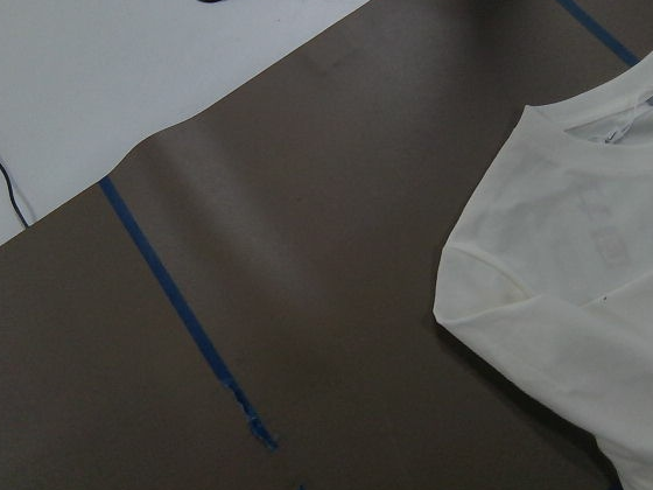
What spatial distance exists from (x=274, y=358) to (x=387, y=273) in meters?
0.102

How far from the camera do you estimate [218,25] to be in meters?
0.610

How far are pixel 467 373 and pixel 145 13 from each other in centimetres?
53.7

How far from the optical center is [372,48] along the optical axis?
453 millimetres

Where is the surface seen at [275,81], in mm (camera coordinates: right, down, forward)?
(-43, -138, 456)

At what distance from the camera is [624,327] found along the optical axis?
0.364m

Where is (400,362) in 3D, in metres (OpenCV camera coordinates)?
(0.051, 0.081, 0.378)

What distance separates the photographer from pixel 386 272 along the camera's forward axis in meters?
0.397

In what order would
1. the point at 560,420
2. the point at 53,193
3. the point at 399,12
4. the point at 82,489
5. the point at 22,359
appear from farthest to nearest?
the point at 53,193, the point at 399,12, the point at 22,359, the point at 82,489, the point at 560,420

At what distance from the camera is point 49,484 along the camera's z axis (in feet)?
1.263

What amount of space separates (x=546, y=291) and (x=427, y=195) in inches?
4.26

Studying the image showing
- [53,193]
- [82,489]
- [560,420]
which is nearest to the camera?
[560,420]

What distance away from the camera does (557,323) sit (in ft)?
1.174

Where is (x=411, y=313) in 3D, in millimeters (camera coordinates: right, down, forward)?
(60, 48, 386)

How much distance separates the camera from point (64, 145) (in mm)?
588

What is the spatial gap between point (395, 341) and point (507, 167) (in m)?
0.155

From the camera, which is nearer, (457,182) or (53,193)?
(457,182)

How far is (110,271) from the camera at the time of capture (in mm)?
425

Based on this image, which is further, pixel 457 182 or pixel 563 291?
pixel 457 182

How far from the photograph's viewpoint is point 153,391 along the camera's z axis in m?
0.394

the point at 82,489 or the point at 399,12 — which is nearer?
the point at 82,489

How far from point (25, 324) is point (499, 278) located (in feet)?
1.181

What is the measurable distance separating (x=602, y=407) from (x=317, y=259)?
213mm
